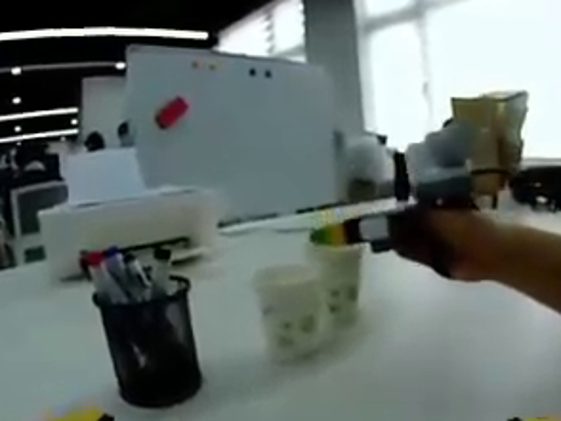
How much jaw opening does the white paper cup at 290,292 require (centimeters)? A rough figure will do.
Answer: Close to 6 cm.
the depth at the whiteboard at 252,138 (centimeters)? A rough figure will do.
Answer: Somewhere near 141 cm.
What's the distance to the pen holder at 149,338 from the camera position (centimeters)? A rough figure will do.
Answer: Close to 30 cm.
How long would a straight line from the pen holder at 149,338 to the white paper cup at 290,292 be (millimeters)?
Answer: roughly 136 mm
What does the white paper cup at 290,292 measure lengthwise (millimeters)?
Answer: I make the white paper cup at 290,292 about 98 mm.
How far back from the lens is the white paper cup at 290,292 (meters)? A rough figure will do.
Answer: Roughly 0.37 m from the viewpoint.
